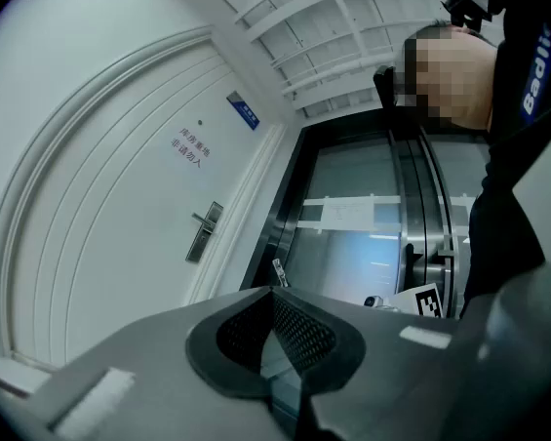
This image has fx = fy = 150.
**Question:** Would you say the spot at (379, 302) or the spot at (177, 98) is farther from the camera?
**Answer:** The spot at (177, 98)

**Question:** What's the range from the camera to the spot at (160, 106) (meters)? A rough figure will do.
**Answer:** Approx. 0.46 metres

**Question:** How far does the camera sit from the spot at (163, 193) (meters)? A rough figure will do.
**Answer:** Approx. 0.53 metres

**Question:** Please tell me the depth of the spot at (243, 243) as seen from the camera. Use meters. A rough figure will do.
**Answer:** Approx. 0.87 metres

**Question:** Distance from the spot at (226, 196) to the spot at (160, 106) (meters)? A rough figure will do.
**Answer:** Approx. 0.57 metres

